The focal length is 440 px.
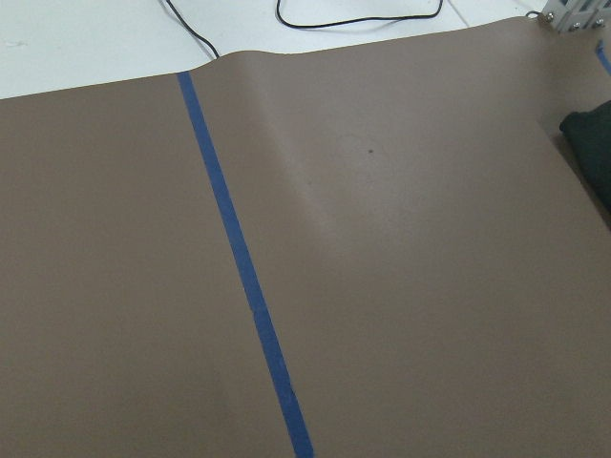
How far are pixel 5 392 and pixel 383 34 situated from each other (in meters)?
0.56

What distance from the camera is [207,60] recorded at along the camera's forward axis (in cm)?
52.4

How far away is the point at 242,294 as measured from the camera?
0.912ft

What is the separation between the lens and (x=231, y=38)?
547 millimetres

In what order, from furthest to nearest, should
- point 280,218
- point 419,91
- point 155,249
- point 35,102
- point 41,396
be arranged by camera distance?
1. point 419,91
2. point 35,102
3. point 280,218
4. point 155,249
5. point 41,396

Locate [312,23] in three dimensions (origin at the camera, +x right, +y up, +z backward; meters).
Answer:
(0.009, 0.272, -0.580)

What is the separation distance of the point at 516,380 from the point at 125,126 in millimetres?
317

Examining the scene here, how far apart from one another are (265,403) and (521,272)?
19.4 centimetres

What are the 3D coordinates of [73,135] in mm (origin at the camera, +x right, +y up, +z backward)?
(-167, 69, -319)

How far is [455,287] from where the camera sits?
0.972 feet

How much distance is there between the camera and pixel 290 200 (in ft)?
1.03

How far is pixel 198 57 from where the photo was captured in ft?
1.72

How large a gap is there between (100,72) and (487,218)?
430 mm

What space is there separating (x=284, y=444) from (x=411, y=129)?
0.25m

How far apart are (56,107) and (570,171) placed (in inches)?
15.87

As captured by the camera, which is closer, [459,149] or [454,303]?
[454,303]

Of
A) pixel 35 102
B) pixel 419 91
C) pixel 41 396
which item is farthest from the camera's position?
pixel 419 91

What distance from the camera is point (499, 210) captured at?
1.087 ft

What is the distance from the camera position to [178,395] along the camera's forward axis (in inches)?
9.69

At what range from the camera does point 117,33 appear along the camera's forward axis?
0.53 meters

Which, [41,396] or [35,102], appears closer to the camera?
[41,396]

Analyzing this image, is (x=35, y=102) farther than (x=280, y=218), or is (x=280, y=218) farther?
(x=35, y=102)

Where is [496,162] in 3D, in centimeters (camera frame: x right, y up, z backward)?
(15.3, 5.5, -35.5)
